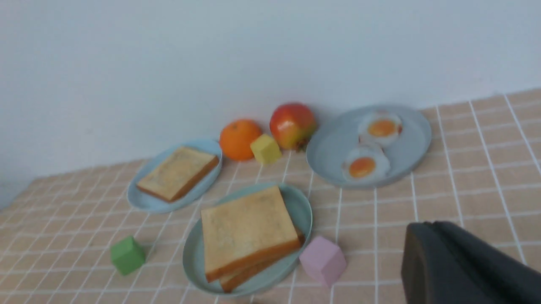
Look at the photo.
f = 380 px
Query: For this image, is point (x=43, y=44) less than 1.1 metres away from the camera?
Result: yes
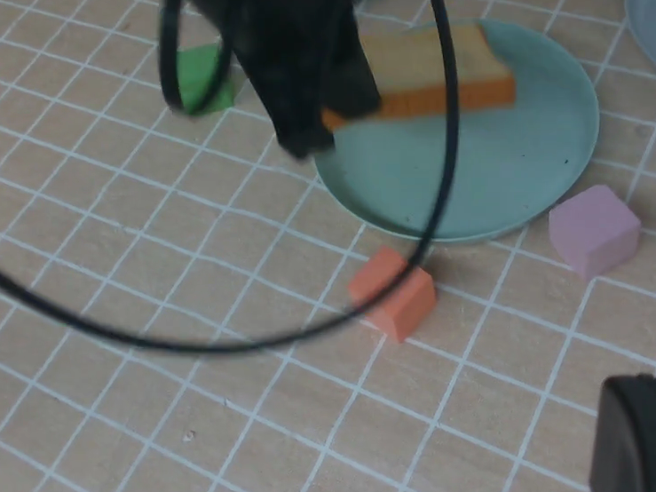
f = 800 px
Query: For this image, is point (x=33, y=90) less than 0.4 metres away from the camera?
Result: no
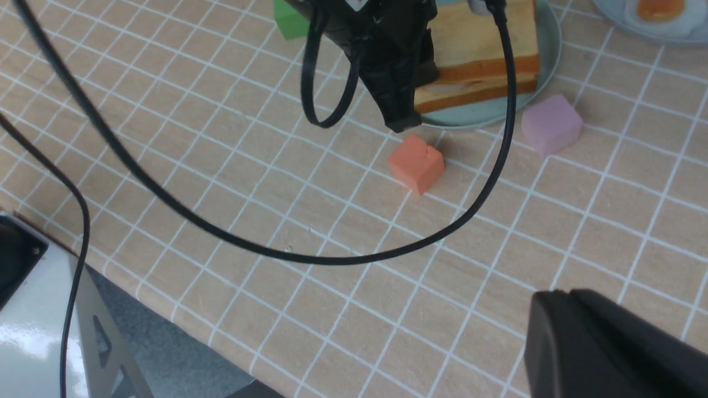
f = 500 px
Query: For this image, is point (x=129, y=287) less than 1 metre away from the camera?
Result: yes
